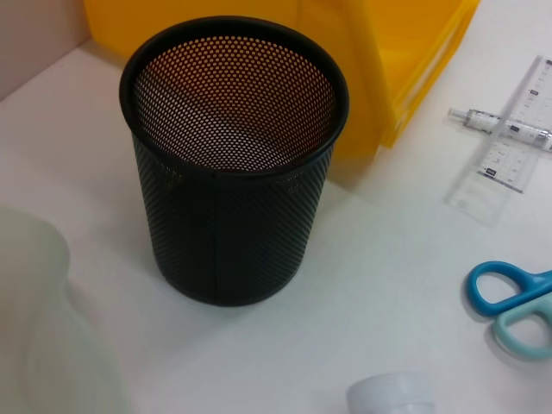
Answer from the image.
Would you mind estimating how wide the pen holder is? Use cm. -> Approx. 8.0 cm.
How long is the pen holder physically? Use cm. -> Approx. 12.8 cm.
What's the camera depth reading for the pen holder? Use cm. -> Approx. 17.1 cm.
